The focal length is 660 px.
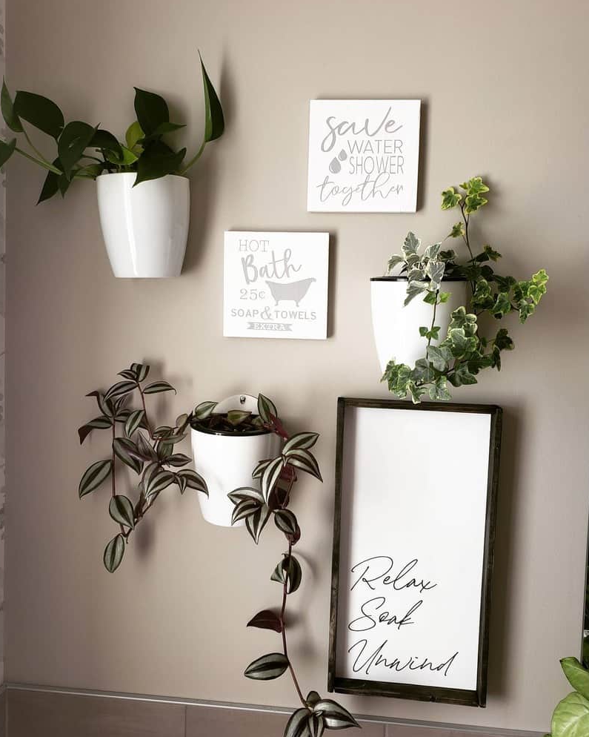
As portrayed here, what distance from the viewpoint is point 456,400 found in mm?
1212

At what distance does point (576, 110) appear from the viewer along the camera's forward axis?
1155 mm

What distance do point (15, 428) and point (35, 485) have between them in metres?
0.12

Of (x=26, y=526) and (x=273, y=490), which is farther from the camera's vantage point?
(x=26, y=526)

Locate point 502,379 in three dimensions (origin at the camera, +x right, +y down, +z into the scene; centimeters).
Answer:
(38, 2, 121)

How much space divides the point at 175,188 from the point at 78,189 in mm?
248

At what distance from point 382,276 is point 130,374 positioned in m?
0.50

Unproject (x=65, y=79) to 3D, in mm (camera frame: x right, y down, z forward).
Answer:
(-433, -546, 1246)

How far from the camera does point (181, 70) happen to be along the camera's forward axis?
4.03 feet

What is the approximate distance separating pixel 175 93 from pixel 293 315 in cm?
47

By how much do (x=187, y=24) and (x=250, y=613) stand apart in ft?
3.70

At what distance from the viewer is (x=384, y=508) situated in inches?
48.5

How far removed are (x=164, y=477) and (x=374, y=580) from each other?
1.45 feet

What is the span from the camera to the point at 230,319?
124 cm

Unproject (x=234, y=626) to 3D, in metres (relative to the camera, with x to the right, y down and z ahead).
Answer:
(-0.12, 0.51, 1.30)

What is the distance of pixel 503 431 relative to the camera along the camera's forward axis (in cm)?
122

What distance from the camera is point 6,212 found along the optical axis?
4.24ft

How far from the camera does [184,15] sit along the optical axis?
122 centimetres

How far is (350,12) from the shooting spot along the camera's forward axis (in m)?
1.19
